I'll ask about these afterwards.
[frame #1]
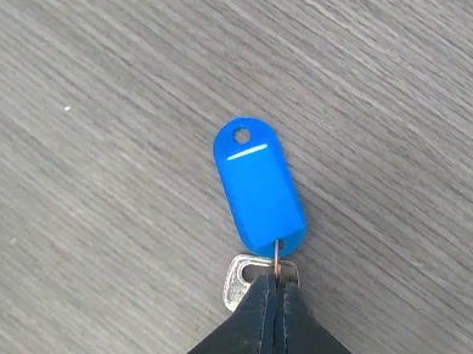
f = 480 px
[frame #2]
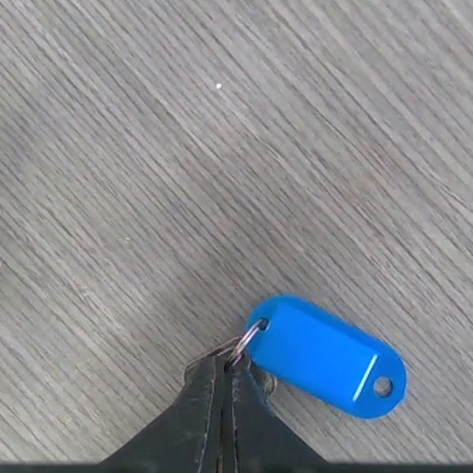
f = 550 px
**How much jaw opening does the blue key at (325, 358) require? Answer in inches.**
0.8

